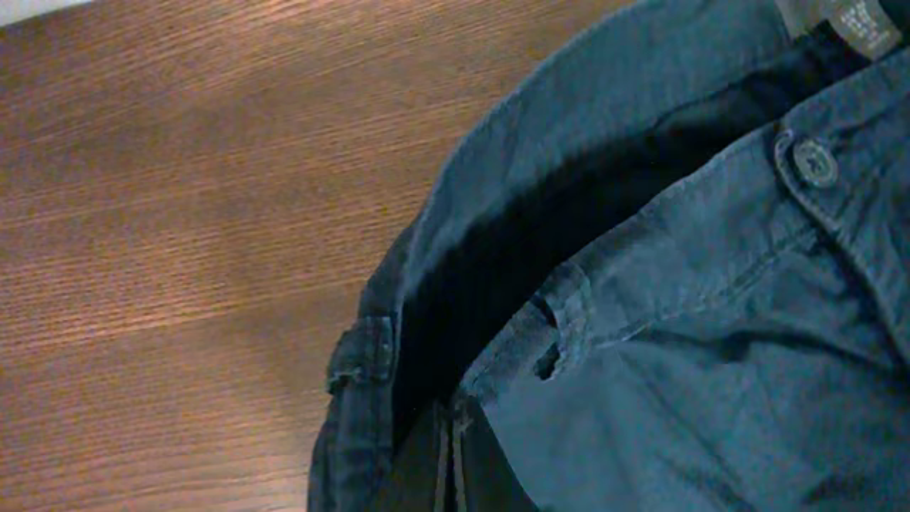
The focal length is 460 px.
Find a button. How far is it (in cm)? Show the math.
Position in the image: (816, 161)
Opposite edges: (805, 142), (826, 187)
Apparent size = √((826 - 805)² + (187 - 142)²) = 50 px
Physical size ≈ 1.9 cm
Depth = focal length × physical size / apparent size = 460 × 1.9 / 50 = 17.5 cm
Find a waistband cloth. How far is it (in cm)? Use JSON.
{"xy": [683, 354], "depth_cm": 18.2}
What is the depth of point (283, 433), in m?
0.20
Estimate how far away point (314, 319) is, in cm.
19.8
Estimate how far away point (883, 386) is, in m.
0.18
